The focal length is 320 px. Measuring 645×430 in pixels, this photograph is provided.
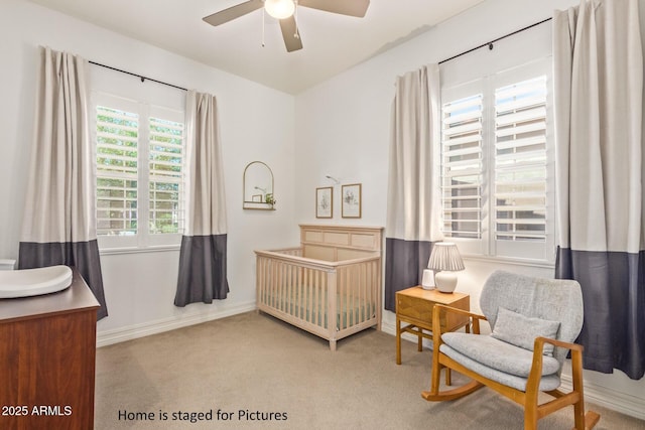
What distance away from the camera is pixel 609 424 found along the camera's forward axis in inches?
72.0

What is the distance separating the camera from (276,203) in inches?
166

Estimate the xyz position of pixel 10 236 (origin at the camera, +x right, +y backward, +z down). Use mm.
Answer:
(-2421, -2459, 164)

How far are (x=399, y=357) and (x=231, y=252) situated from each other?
2.20 metres

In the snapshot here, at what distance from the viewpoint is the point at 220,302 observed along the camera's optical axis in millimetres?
3648

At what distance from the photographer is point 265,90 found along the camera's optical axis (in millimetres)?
4090

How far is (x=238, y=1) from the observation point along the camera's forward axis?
2438mm

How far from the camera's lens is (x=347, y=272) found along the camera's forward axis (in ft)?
9.81

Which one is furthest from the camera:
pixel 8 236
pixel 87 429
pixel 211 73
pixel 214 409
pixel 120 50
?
pixel 211 73

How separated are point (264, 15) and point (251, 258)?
2.59 meters

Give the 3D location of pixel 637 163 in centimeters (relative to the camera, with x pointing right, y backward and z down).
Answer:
(178, -179, -29)

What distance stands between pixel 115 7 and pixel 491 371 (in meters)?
3.70

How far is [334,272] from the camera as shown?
2.80 meters

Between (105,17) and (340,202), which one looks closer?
(105,17)

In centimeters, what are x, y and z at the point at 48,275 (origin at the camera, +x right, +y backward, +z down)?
(-172, -199, 38)

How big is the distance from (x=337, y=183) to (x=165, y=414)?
2.69 m

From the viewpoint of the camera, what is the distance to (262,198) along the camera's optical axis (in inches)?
160

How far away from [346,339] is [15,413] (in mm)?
2298

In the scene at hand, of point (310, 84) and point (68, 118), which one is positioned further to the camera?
point (310, 84)

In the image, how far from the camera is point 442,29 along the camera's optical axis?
2791mm

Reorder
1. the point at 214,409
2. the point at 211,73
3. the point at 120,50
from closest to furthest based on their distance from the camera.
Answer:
the point at 214,409 → the point at 120,50 → the point at 211,73

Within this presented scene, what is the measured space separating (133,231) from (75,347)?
1866mm
